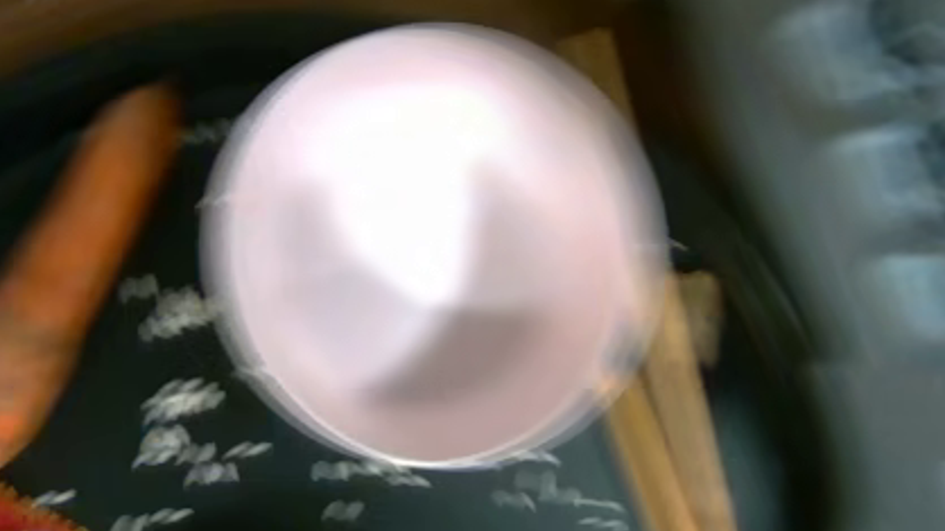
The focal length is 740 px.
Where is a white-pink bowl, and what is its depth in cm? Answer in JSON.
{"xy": [435, 218], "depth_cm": 24.9}
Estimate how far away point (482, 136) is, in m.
0.23
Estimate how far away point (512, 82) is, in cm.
21.1
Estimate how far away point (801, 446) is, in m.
0.28
